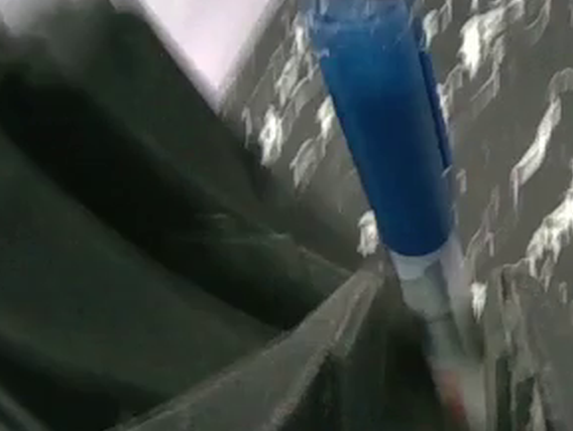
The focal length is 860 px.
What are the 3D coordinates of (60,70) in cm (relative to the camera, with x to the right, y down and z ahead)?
(-3.2, -2.2, 13.8)

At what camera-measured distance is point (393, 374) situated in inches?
5.98

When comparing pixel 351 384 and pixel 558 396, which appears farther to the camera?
pixel 351 384

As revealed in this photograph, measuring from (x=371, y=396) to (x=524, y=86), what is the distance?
40.6 centimetres

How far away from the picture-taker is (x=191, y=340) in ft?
0.46

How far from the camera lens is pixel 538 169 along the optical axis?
0.48 meters

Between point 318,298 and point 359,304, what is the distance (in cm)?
2.5

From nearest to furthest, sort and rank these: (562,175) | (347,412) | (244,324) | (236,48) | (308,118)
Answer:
1. (347,412)
2. (244,324)
3. (562,175)
4. (308,118)
5. (236,48)

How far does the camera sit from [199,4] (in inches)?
30.44

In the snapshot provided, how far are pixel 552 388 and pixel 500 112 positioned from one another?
1.472ft

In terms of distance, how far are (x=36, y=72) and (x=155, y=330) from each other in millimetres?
43

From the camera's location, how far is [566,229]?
1.455 ft

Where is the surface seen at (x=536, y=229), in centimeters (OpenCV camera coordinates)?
(13.7, 0.8, 45.7)

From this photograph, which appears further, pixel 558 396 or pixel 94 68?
pixel 94 68

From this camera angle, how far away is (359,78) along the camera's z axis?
0.10 metres

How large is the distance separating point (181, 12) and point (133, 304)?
25.92 inches

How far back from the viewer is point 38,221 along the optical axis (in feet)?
0.43

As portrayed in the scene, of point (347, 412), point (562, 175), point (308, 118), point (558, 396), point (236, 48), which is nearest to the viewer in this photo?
point (558, 396)

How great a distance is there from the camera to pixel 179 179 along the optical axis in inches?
5.79

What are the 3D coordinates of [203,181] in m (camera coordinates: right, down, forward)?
(-0.013, -0.006, 0.149)

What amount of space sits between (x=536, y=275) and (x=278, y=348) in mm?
361

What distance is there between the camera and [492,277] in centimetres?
46.6

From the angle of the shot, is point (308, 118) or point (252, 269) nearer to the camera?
point (252, 269)
